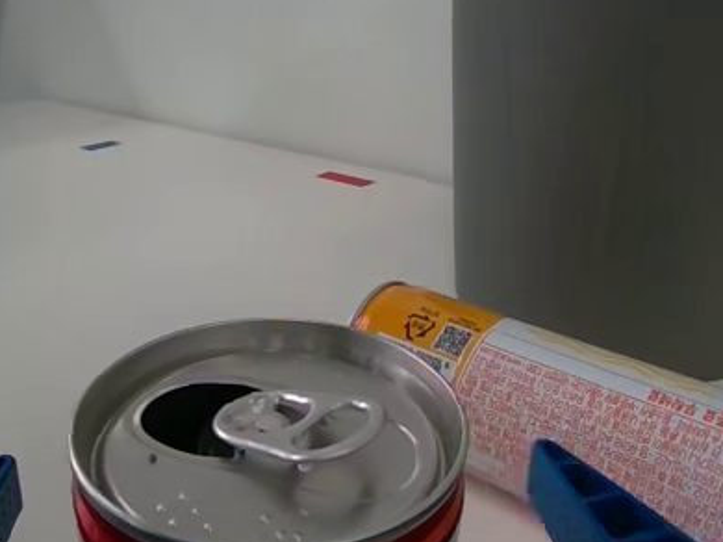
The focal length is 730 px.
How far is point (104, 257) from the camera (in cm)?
42.7
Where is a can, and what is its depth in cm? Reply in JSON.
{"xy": [668, 444], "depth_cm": 18.6}
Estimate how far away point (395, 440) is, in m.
0.093
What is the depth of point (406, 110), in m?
0.572
